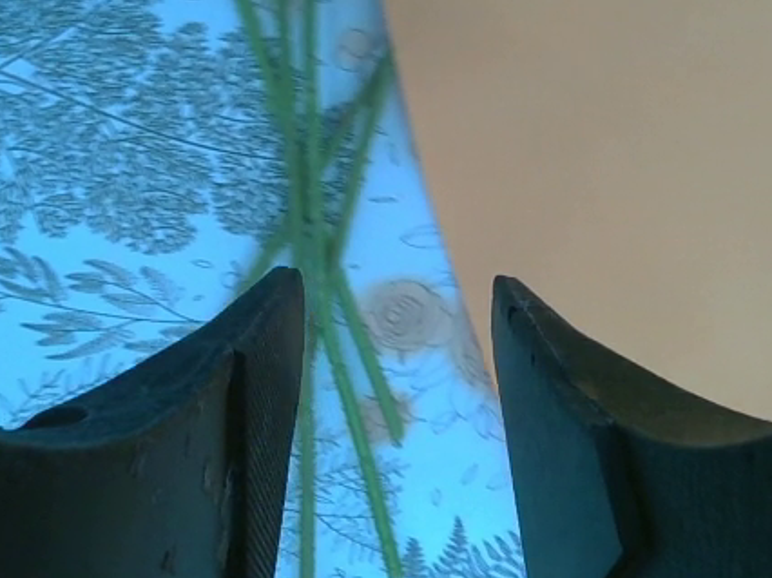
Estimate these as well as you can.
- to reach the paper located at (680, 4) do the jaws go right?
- yes
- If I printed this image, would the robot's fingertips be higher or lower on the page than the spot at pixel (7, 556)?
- higher
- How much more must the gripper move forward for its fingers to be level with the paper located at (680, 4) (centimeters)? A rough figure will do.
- about 15 cm
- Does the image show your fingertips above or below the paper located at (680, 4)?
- below
